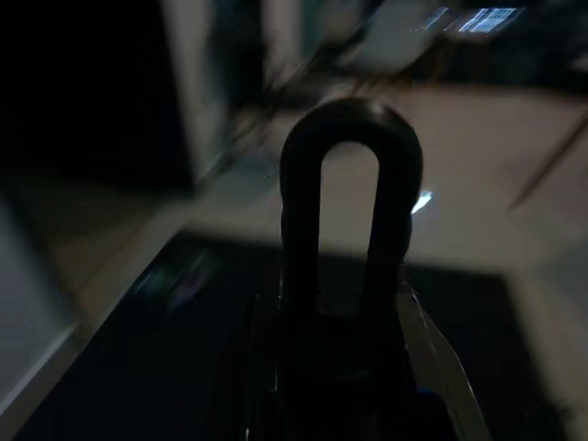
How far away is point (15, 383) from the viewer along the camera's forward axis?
40.10 inches

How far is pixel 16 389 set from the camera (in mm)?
1017
